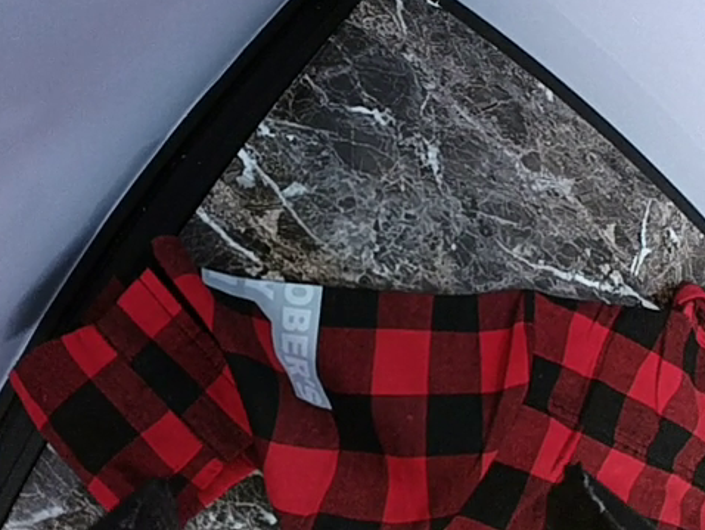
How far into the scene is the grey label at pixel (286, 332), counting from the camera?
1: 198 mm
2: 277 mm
2
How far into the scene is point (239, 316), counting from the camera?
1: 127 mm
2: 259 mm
2
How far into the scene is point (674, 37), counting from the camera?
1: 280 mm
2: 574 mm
1
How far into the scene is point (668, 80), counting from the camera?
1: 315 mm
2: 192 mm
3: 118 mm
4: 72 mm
1
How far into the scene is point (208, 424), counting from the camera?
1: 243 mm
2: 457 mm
1
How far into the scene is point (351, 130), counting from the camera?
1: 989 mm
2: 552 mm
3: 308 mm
3
